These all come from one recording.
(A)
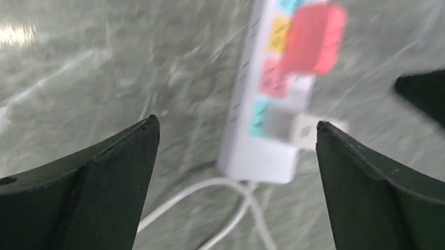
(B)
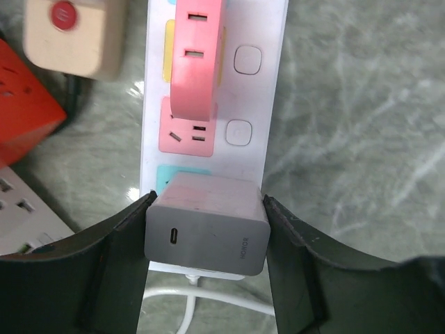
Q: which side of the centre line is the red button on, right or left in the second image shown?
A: left
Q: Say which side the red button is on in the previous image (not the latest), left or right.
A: right
